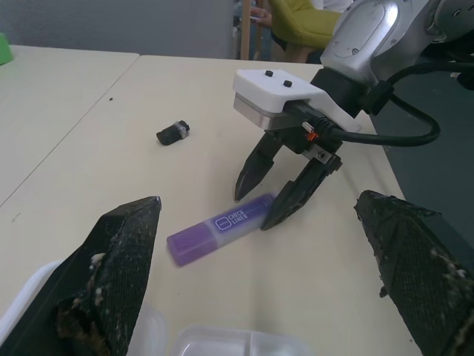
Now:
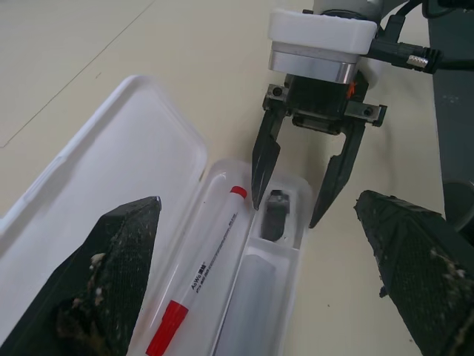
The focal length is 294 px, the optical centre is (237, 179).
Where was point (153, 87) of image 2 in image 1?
hidden
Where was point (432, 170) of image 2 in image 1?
hidden
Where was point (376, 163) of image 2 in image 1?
[368, 285]
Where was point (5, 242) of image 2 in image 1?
out of view
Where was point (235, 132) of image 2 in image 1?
[198, 275]
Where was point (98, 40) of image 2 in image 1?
[20, 171]
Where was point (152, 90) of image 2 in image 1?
hidden
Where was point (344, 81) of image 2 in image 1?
moved
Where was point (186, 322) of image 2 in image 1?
out of view
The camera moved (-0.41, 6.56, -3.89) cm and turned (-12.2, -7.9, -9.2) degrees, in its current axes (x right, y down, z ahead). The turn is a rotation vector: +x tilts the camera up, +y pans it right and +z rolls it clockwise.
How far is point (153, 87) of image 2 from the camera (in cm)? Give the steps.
Same point in image 1: hidden, so can't triangulate
Depth by eye ≈ 20.1 cm
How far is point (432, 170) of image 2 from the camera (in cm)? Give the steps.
Same point in image 1: hidden, so can't triangulate
Depth by eye ≈ 25.7 cm
